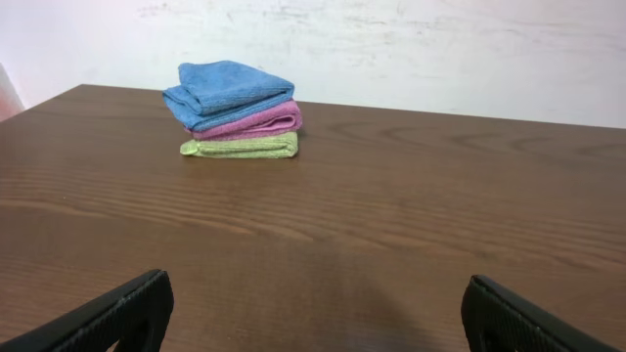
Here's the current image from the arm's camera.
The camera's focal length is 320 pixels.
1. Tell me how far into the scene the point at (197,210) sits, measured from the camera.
350 mm, roughly.
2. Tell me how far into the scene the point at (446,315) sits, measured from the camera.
258 mm, roughly.
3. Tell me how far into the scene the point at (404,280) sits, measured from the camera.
285 mm, roughly.
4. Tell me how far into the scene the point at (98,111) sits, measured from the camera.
542 mm, roughly.
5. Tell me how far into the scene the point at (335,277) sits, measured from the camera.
286 mm, roughly.
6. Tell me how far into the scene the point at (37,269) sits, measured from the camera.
281 mm, roughly.
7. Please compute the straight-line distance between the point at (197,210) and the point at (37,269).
The distance is about 144 mm.
